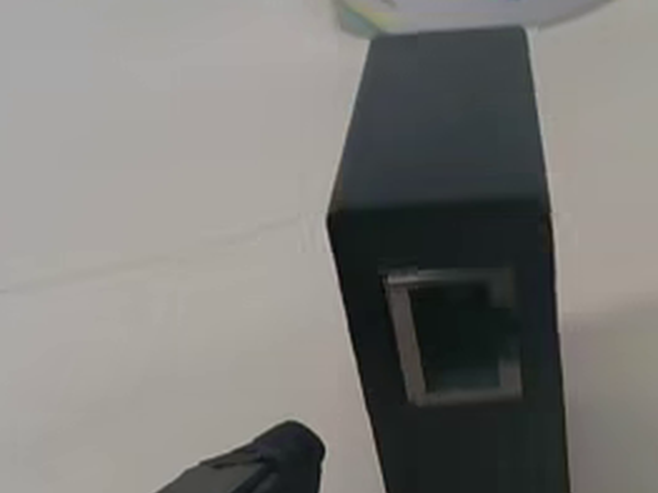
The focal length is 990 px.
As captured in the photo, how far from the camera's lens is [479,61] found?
4.79 inches

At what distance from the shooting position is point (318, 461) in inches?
4.15

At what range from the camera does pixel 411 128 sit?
105 mm

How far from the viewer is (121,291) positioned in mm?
207

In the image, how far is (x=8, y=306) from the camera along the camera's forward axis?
8.42 inches

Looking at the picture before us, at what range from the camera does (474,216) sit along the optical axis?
0.09 m
